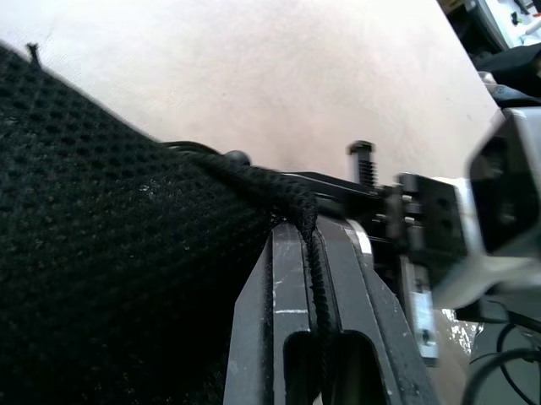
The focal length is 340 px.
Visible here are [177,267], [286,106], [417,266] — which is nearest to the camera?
[177,267]

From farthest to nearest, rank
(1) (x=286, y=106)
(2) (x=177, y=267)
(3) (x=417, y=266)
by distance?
(1) (x=286, y=106)
(3) (x=417, y=266)
(2) (x=177, y=267)

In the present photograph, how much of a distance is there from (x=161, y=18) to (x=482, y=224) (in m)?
0.184

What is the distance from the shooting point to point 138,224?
8.2 centimetres

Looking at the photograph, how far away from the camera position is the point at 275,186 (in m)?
0.092

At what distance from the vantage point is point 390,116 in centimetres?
29.1

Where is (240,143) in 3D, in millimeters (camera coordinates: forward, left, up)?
(182, 17, 34)

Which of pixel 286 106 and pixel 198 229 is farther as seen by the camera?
pixel 286 106

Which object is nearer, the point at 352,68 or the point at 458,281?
the point at 458,281

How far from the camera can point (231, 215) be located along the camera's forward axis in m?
0.096

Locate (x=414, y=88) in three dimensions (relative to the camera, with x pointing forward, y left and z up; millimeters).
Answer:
(340, -147, 123)

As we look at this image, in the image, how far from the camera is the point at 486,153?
4.70 inches

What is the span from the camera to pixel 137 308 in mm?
76

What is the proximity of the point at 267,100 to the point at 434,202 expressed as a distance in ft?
0.389

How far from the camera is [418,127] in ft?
1.043

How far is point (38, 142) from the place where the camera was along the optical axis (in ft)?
0.301

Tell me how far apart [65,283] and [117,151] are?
3.5 centimetres

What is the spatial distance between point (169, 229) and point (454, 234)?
0.105 metres

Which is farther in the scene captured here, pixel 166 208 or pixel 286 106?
pixel 286 106

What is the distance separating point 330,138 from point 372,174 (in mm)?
67

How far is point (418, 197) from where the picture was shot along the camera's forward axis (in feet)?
0.427

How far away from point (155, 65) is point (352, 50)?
0.617 ft

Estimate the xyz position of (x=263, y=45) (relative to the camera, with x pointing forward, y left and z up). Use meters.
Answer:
(0.219, 0.005, 0.107)
